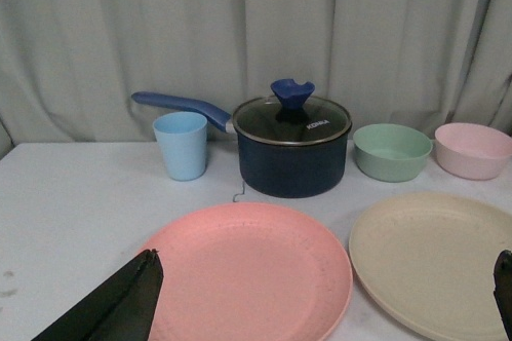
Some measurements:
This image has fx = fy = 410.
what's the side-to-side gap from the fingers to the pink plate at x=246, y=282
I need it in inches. From here, 1.8 inches left.
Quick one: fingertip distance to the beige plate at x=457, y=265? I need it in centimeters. The gap is 40.6 centimeters.
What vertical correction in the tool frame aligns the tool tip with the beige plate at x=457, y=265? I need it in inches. Shift 9.9 inches down.
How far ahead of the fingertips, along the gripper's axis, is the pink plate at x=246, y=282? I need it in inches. It's 9.4 inches.
